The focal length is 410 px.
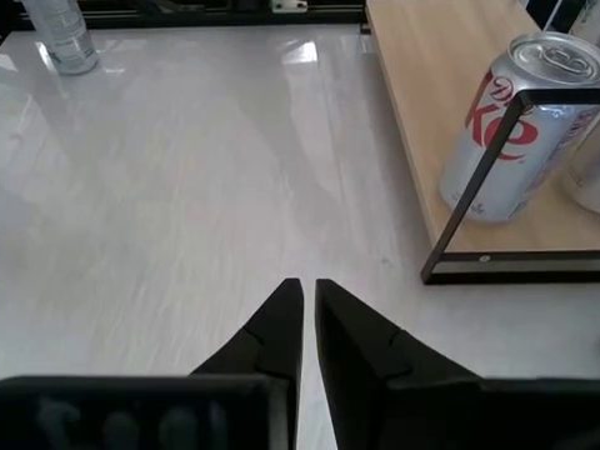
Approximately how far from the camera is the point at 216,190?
0.399 m

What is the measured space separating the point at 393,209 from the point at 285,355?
0.343m

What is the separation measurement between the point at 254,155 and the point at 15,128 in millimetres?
286

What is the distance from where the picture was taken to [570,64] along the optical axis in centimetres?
24.2

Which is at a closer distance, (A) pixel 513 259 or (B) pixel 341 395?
(B) pixel 341 395

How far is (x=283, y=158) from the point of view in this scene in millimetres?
430

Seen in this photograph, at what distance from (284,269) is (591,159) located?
24.8 cm

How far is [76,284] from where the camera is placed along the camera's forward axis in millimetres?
330

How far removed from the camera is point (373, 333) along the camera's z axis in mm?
74

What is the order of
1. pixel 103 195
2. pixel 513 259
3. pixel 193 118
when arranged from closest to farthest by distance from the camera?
pixel 513 259
pixel 103 195
pixel 193 118

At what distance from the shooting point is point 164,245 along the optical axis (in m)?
0.358

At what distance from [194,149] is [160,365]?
0.771 ft

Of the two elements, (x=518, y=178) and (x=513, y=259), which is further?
(x=513, y=259)

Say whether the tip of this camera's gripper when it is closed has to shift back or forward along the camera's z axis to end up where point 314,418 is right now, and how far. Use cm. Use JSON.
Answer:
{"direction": "forward", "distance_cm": 16.8}

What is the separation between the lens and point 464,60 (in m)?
0.468

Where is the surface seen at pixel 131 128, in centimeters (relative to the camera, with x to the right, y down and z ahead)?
(-19.4, -11.2, 45.2)

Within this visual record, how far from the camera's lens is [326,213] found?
388 millimetres

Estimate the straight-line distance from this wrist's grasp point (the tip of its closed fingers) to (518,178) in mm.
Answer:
224

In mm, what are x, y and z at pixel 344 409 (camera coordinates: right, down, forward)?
(8, 34, 75)

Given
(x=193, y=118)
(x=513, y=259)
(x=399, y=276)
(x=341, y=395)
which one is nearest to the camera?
(x=341, y=395)

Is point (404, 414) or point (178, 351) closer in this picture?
point (404, 414)

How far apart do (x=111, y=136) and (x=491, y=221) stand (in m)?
0.392

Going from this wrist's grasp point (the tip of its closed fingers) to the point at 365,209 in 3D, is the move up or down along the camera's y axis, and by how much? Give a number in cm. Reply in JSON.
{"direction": "up", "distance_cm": 3.4}

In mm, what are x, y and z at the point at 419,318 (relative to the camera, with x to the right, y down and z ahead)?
(94, 74, 327)

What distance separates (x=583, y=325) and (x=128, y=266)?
0.374m

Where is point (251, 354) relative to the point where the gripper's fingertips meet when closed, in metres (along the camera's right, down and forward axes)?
(-0.010, 0.002, -0.046)

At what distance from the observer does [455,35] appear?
0.499 metres
